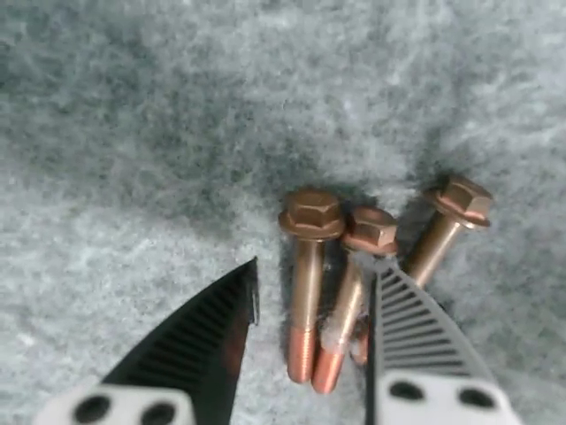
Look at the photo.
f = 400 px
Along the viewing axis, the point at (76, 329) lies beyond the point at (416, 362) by 6.3 cm.
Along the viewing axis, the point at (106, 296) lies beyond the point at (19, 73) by 2.4 cm.
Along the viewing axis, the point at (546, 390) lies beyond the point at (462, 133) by 3.4 cm.
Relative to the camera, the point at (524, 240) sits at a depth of 13.0 cm.
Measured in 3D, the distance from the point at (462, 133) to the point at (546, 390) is 10.8 cm.
